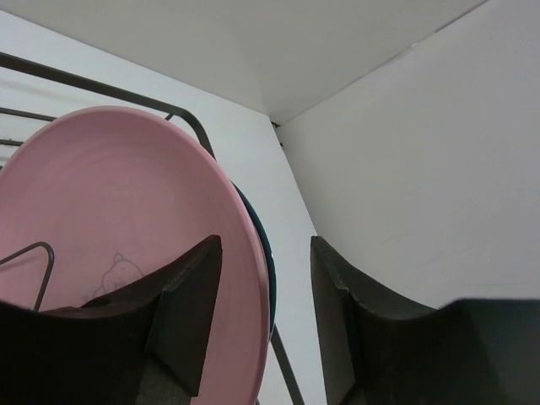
**Question:** State the lateral offset of the dish rack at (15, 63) with respect to the gripper tips.
1: right: 13.9 centimetres
2: left: 13.9 centimetres
**Answer:** 2

**Question:** Work out how far left or right the pink plate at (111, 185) is from the claw.
1: right: 8.7 centimetres
2: left: 8.7 centimetres
**Answer:** 2

**Question:** Tell me how much farther the gripper must advance to line up with the pink plate.
1: 9.0 centimetres
2: 4.3 centimetres
**Answer:** 2

